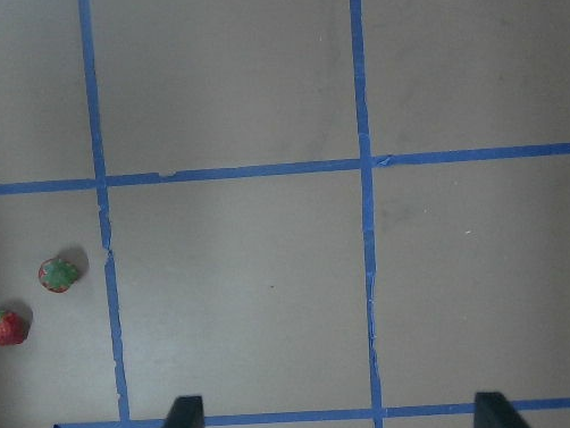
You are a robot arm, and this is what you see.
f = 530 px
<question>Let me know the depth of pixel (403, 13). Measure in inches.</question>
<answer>18.1 in.</answer>
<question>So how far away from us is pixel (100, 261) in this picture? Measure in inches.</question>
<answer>19.6 in.</answer>
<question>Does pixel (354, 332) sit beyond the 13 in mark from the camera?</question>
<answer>Yep.</answer>
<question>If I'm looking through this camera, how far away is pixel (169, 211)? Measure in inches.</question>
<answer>19.2 in.</answer>
